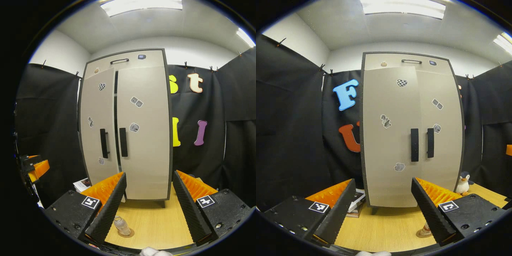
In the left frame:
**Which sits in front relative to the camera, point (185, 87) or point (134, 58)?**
point (134, 58)

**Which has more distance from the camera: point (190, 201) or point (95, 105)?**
point (95, 105)

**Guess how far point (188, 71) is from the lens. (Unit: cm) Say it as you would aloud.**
eighty-six centimetres

